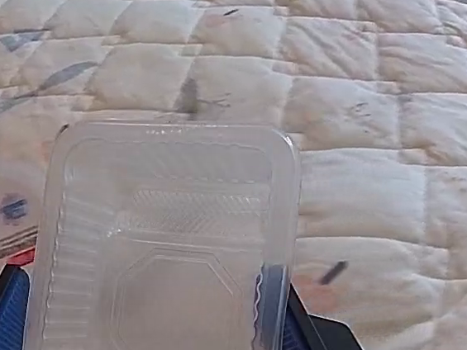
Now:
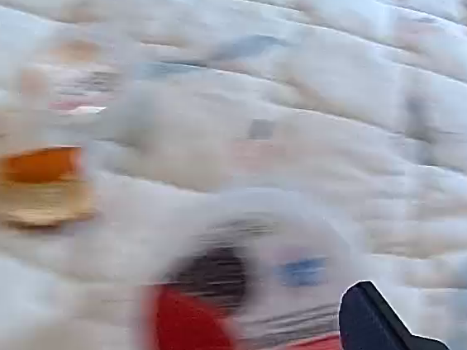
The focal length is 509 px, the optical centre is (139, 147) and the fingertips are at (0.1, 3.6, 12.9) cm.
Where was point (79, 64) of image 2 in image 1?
out of view
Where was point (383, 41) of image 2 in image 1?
[184, 41]
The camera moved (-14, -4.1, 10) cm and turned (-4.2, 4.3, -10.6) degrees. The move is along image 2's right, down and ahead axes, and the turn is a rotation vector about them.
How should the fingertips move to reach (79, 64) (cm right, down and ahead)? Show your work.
Same point in image 1: out of view, so can't triangulate
Depth ≈ 25.8 cm
Right of the camera = (x - centre x) × depth / focal length = (79 - 139) × 25.8 / 509 = -3.0 cm
Down from the camera = (y - centre y) × depth / focal length = (64 - 147) × 25.8 / 509 = -4.2 cm
From the fingertips = (right, down, depth) - fingertips = (-3.0, -4.2, 25.8) - (0.1, 3.6, 12.9) = (-3.1, -7.8, 12.9) cm
Between the fingers? no
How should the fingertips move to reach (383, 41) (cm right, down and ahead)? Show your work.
Same point in image 1: (184, 41)
Lens distortion: too large to triangulate
Depth ≈ 30.6 cm
Right of the camera ≈ 16.3 cm
Down from the camera ≈ -7.1 cm
From the fingertips = (right, down, depth) - fingertips = (16.3, -7.1, 30.6) - (0.1, 3.6, 12.9) = (16.2, -10.7, 17.7) cm
Between the fingers? no
